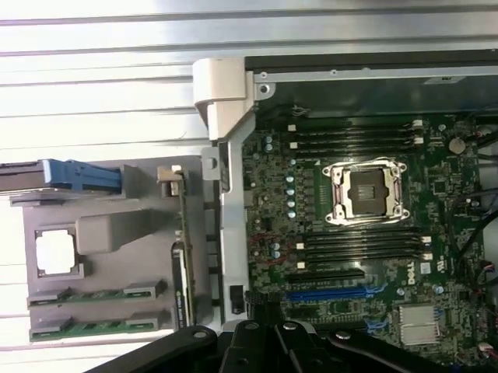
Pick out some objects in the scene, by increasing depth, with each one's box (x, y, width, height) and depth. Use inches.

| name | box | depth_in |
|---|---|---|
| open computer chassis | [194, 52, 304, 312] | 14.1 |
| metal CPU socket | [322, 159, 88, 66] | 14.3 |
| green computer motherboard | [244, 115, 246, 249] | 14.3 |
| gray parts tray | [23, 156, 189, 172] | 14.5 |

